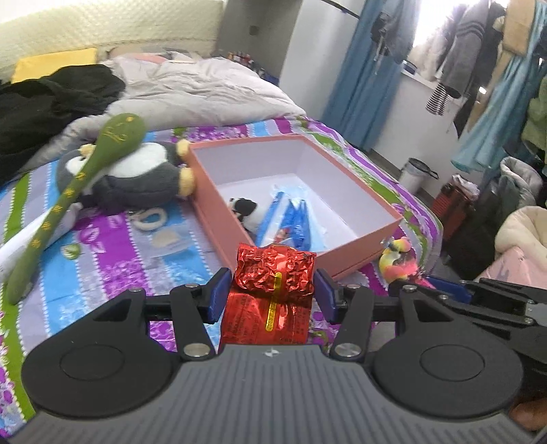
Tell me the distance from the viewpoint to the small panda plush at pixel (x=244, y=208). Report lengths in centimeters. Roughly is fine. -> 44
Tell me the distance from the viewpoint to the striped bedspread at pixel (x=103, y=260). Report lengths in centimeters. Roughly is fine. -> 37
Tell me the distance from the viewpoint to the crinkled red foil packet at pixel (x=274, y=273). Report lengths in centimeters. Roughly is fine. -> 15
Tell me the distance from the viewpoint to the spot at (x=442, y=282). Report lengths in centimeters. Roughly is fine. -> 17
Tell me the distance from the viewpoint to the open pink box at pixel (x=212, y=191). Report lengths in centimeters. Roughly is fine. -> 41
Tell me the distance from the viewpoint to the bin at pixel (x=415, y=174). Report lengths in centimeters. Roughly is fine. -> 193
